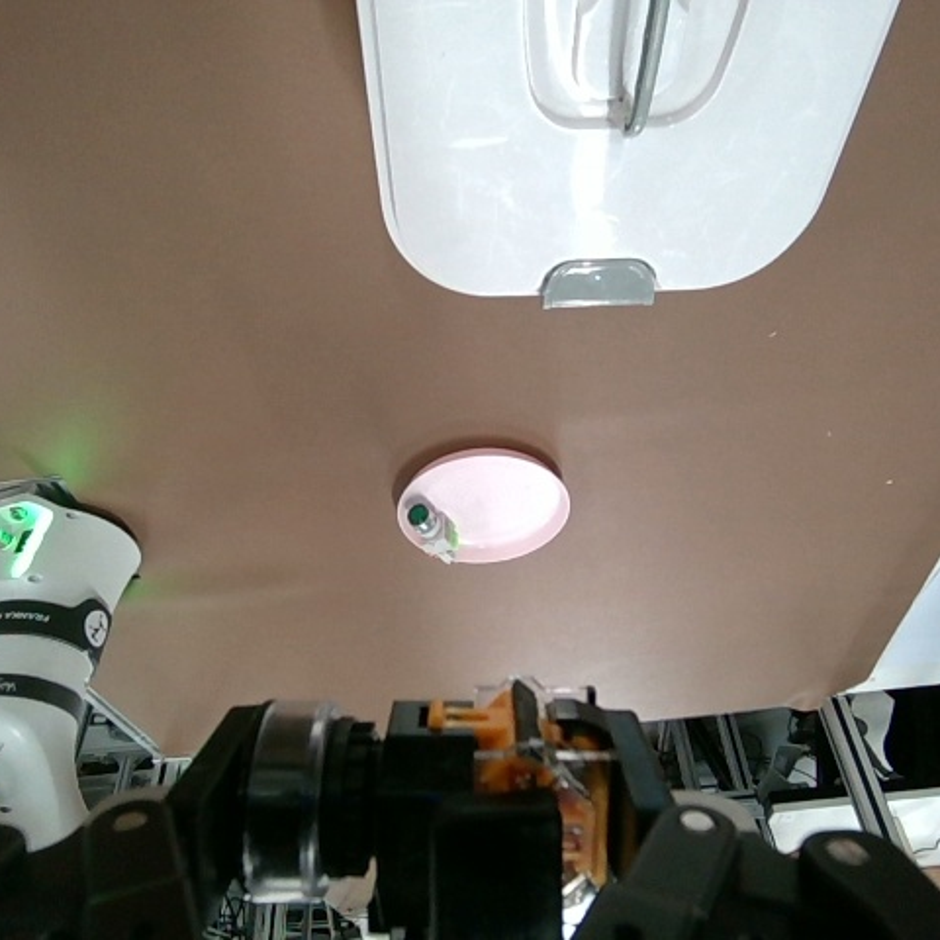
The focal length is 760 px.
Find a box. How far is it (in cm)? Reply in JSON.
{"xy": [476, 157], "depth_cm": 37.2}
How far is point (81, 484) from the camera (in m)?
0.76
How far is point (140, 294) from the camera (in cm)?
59.6
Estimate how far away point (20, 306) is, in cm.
59.8
